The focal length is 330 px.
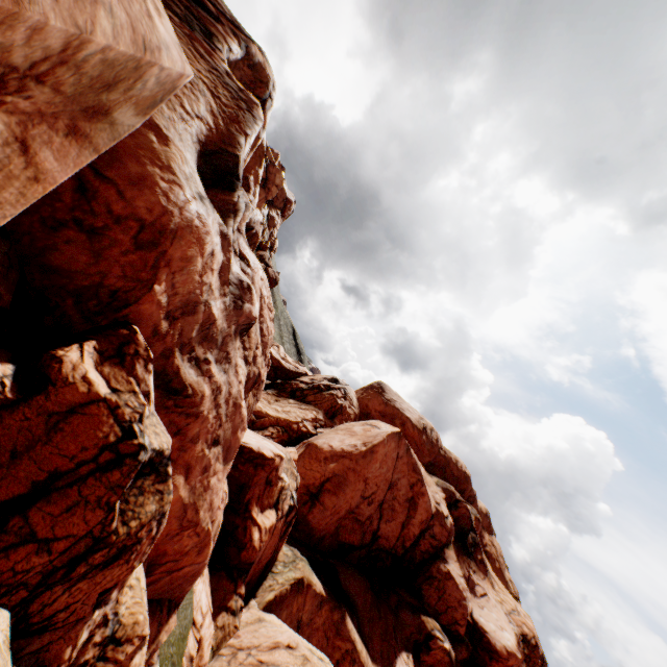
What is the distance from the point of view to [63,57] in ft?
5.03

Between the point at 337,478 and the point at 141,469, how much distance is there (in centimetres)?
2462

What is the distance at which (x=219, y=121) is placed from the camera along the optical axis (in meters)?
4.61

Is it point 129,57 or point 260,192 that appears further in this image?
point 260,192

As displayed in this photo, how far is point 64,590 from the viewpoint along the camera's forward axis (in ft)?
9.24

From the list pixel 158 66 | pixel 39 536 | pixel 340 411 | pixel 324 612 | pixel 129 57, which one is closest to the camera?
pixel 129 57

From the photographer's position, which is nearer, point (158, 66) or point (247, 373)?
point (158, 66)

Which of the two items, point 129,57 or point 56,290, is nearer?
point 129,57

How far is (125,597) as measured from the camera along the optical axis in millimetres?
4020

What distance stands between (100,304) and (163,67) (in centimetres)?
219

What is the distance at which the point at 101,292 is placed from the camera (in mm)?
3199

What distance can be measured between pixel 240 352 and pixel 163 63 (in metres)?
5.10

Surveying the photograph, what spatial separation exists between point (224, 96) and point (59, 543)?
18.5 feet

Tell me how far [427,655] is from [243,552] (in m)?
21.8

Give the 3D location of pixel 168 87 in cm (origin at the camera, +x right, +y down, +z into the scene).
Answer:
(-112, -167, 226)

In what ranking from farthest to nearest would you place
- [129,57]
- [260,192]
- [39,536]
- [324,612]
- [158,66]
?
[260,192], [324,612], [39,536], [158,66], [129,57]

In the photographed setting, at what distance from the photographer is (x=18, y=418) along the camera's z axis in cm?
249

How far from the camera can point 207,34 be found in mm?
5344

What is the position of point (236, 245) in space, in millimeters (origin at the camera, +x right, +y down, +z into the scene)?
(-1725, -1559, 5902)

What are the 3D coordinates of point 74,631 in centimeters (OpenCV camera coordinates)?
(-240, 276, 309)

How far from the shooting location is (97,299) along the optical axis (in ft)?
10.5

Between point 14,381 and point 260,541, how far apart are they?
15217 millimetres

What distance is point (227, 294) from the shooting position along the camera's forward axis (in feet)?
17.2
